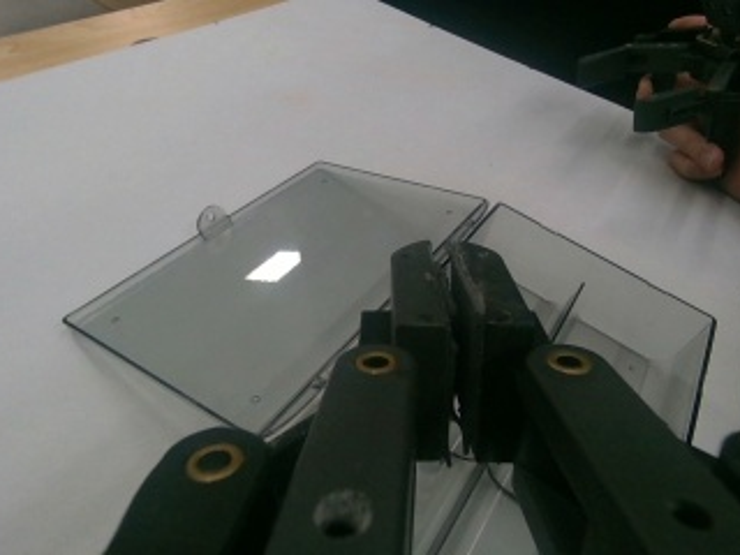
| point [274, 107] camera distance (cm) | 39.0 |
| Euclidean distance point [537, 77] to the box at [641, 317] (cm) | 34.1 |
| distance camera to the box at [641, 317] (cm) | 26.0 |
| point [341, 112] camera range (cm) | 40.1 |
